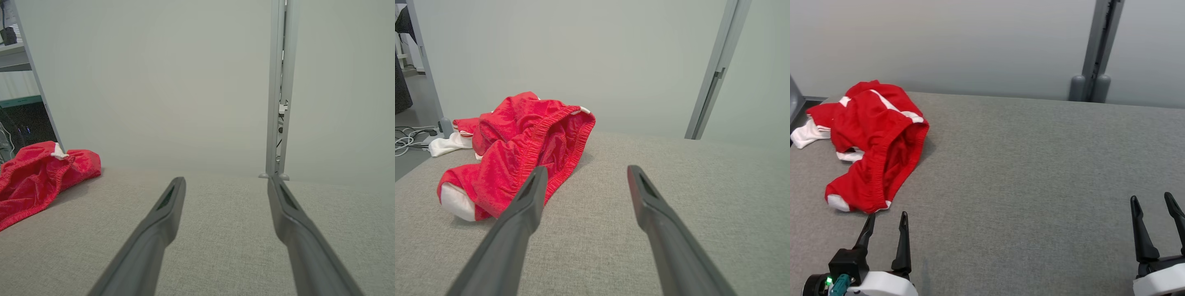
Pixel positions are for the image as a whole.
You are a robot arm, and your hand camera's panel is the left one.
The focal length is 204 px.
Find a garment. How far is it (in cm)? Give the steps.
Location: (13, 188)
Opposite edges: (7, 161), (38, 212)
Size in the image = √((38 − 7)² + (212 − 161)²) = 60 px
Physical size ≈ 10.2 cm
Distance from the camera = focal length × physical size ÷ size in the image = 204 × 10.2 ÷ 60 = 34.7 cm
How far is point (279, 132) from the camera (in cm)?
67.4
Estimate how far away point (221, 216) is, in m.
0.320
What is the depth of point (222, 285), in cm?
21.5
